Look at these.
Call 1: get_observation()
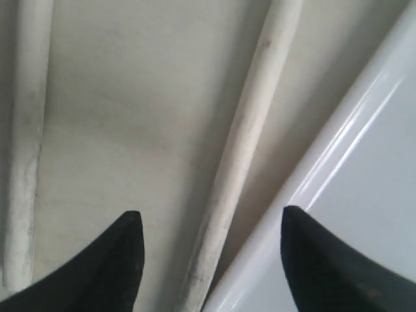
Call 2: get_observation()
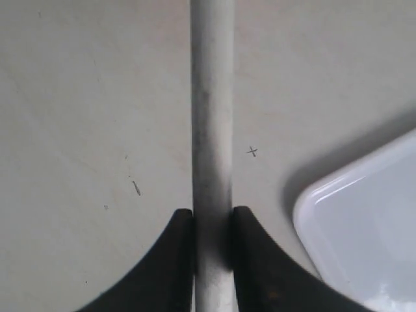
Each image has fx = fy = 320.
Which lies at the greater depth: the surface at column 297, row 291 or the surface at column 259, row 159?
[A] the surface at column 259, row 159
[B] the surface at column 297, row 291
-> [A]
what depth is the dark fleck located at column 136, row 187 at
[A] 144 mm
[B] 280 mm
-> [B]
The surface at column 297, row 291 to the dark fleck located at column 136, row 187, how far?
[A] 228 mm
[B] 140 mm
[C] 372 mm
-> [A]
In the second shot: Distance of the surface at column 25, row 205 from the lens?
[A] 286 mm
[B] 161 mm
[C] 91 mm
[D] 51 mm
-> [A]
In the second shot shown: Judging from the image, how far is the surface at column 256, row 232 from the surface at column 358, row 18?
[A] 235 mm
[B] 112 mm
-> [A]
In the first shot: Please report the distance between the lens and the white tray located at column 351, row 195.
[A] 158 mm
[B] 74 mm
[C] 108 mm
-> [A]
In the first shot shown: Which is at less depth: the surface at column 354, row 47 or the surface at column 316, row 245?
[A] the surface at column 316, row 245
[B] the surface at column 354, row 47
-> [A]
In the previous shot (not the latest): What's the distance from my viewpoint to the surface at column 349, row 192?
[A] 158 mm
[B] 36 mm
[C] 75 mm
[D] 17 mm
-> [A]
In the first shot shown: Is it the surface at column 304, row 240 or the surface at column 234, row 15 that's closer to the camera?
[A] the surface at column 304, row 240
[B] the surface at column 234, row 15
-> [A]
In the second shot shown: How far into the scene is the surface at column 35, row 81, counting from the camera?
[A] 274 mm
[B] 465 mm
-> [A]
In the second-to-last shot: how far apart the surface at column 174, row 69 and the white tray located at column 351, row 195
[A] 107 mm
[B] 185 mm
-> [A]
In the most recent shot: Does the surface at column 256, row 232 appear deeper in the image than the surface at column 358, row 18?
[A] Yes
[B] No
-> [B]
